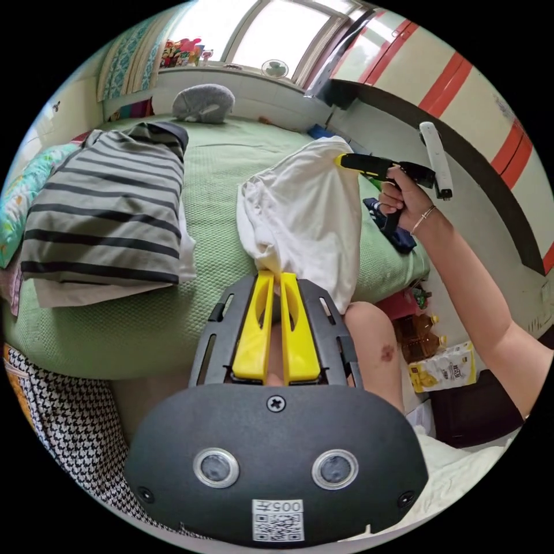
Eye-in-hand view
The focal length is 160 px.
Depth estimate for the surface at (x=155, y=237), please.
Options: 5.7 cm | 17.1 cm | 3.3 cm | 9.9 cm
17.1 cm
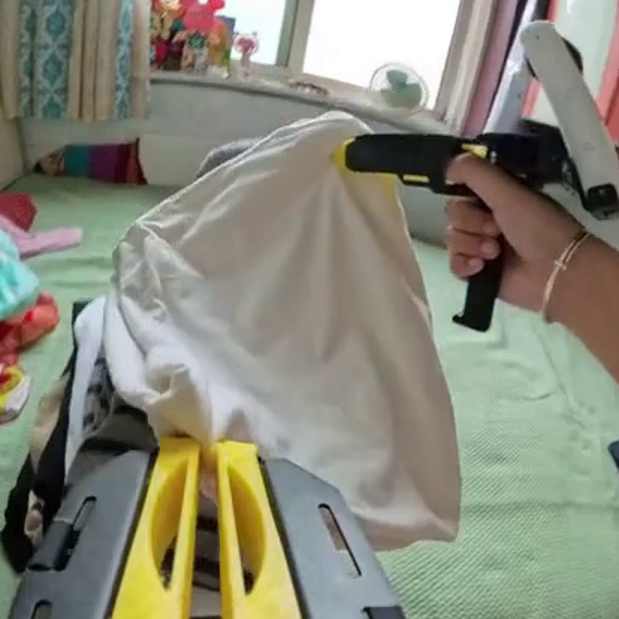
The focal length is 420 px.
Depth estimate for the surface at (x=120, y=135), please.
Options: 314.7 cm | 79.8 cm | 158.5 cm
158.5 cm
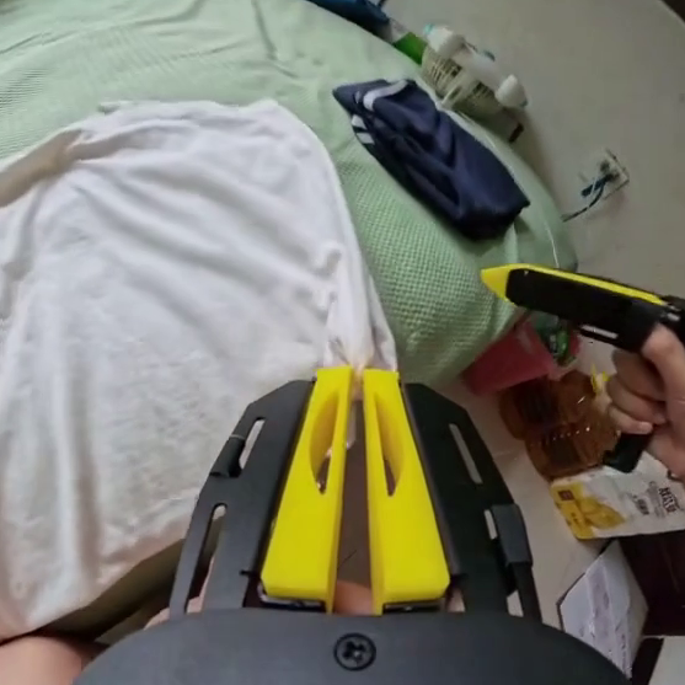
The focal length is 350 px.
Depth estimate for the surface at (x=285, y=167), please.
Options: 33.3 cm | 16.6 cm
33.3 cm
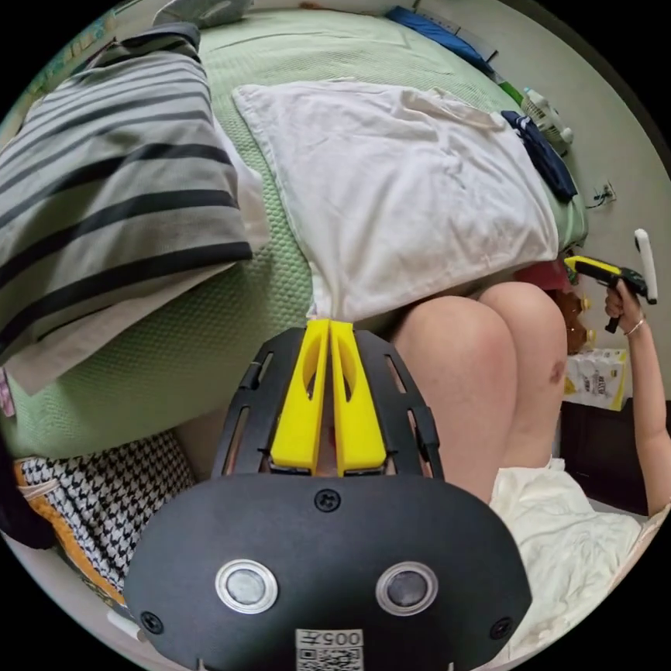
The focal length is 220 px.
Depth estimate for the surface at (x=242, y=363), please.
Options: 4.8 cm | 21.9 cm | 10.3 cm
21.9 cm
